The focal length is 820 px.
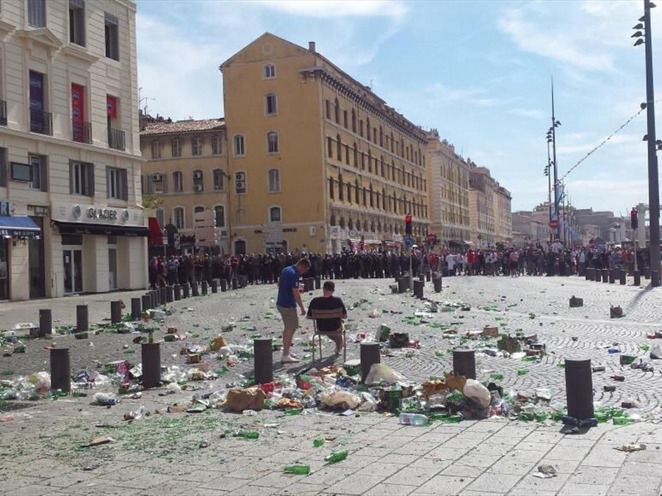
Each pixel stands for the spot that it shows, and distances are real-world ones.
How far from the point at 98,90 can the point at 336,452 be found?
109 ft

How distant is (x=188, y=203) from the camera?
65165 millimetres

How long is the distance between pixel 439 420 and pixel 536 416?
3.13 ft

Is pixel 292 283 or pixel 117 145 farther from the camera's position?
pixel 117 145

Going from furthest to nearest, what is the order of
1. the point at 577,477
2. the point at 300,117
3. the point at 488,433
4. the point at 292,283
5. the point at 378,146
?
the point at 378,146 → the point at 300,117 → the point at 292,283 → the point at 488,433 → the point at 577,477

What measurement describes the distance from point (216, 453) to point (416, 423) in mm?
2007

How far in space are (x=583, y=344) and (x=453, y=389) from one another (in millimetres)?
6119

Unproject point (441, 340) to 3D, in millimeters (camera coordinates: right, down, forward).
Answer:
(2054, 1707, 15094)

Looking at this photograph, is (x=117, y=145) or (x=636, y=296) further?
(x=117, y=145)

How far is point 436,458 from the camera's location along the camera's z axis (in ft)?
21.6

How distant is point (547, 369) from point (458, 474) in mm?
5508

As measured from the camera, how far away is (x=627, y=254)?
44436 mm

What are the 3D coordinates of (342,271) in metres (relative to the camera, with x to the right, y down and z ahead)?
(0.66, 1.37, 48.66)

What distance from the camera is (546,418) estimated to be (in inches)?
311

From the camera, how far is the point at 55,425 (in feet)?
28.5

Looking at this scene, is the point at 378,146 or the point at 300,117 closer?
the point at 300,117

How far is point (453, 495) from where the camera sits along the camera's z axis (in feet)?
18.3

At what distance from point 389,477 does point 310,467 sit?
2.33 feet

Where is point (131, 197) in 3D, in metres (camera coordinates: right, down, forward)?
(-9.39, -2.40, 39.13)

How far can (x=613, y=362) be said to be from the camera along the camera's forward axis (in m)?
11.7

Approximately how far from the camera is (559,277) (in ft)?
140

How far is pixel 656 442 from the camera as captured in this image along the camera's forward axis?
6.79 m

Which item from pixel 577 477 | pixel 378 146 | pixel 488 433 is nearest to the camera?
pixel 577 477
